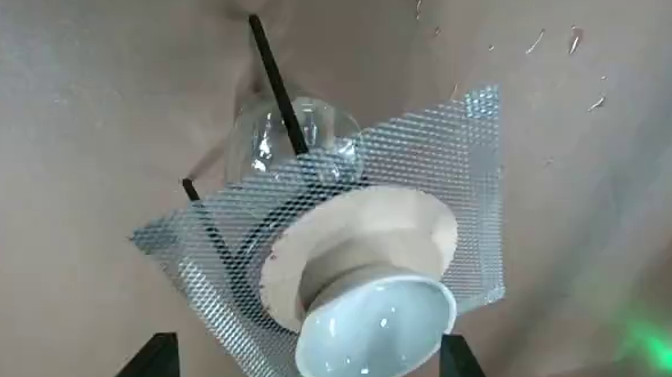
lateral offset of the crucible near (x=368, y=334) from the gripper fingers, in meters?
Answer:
Right: 0.021 m.
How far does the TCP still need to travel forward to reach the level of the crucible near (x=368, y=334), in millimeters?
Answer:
16 mm.
